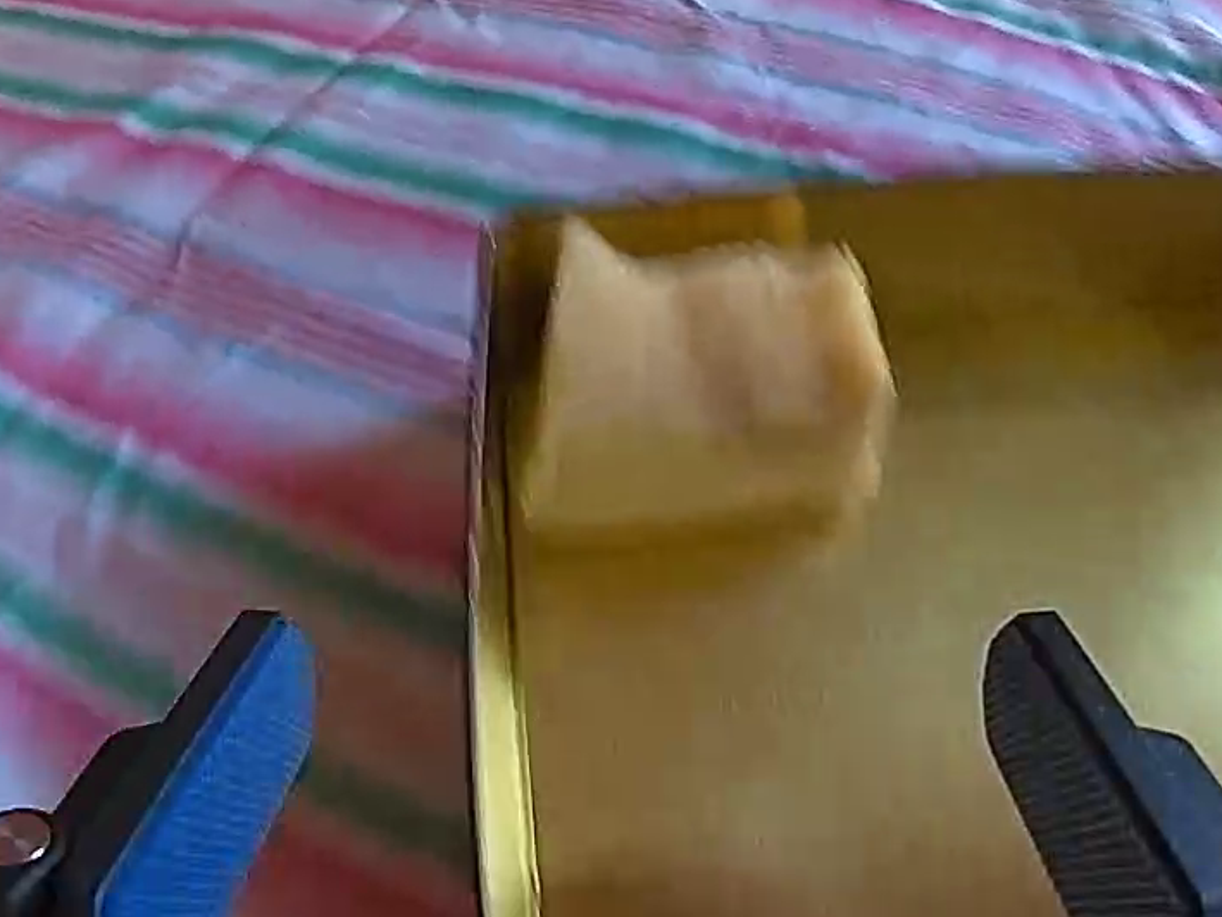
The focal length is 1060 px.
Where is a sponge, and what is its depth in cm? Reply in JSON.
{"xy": [714, 392], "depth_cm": 21.6}
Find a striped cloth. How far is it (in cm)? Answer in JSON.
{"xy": [4, 314], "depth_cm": 30.0}
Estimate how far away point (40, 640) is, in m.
0.225
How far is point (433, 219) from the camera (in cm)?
32.5
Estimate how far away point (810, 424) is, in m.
0.216
